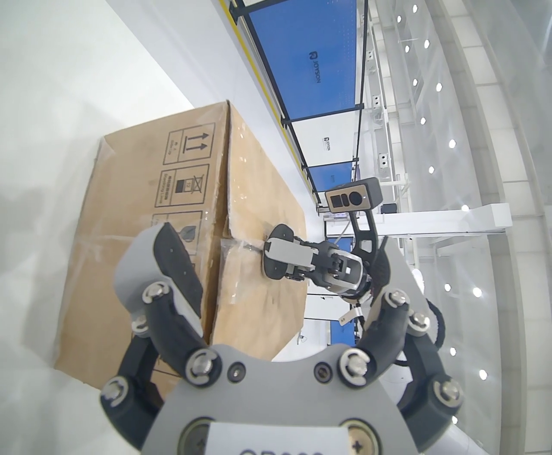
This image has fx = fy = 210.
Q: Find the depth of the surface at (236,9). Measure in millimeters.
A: Estimated at 1531 mm.
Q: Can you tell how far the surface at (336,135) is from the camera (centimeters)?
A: Roughly 289.2 cm from the viewpoint.
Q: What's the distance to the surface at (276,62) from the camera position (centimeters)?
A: Estimated at 198.0 cm.
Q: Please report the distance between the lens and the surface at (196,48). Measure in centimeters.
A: Maybe 117.5 cm.
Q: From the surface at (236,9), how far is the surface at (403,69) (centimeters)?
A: The distance is about 595.5 cm.
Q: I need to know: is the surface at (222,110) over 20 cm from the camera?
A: No.
